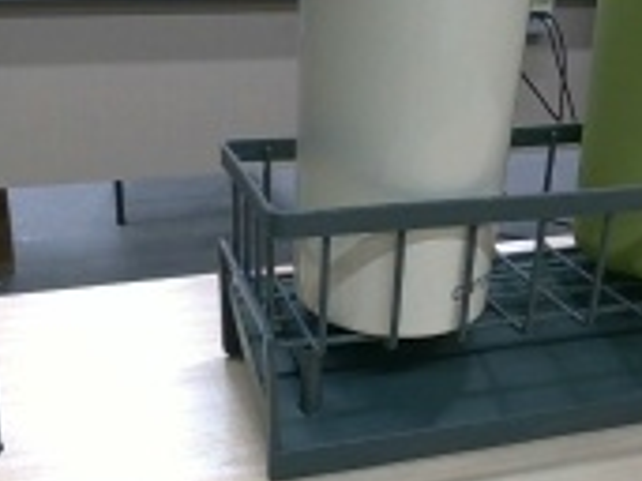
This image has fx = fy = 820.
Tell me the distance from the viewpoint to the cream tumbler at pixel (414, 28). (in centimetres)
about 25.8 cm
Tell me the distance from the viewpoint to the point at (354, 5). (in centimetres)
about 25.9 cm
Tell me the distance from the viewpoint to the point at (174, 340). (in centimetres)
about 39.0 cm
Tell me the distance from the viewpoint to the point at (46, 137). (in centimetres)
about 150.3 cm
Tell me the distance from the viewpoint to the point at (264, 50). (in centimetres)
about 157.2 cm
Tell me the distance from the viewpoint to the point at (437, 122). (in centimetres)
about 27.2 cm
